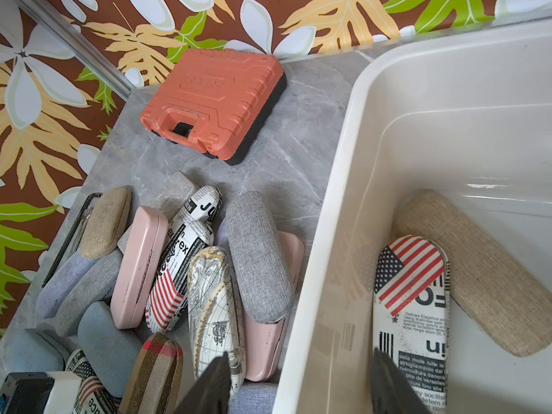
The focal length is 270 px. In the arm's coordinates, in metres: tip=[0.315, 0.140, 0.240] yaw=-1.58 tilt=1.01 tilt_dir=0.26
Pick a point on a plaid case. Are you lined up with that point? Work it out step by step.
Plaid case: pixel (149, 401)
Spot straight below the gripper: (377, 372)
Offset right in the image ≈ -0.246 m
Offset up in the image ≈ -0.028 m
Image right, in the arm's axes = (cos(yaw), sin(yaw)) = (cos(-1.58), sin(-1.58)) = (-0.009, -1.000)
Image up, in the arm's axes = (-sin(yaw), cos(yaw)) = (1.000, -0.009)
Move = offset right × image right + offset up × image up = -0.246 × (-0.009, -1.000) + (-0.028) × (1.000, -0.009) = (-0.026, 0.246) m
Target = tip + move = (0.315, 0.140) + (-0.026, 0.246) = (0.289, 0.386) m
Distance to move = √((-0.026)² + 0.246²) = 0.247 m
Lined up (within 0.02 m)? 0.247 ≥ 0.02, so no
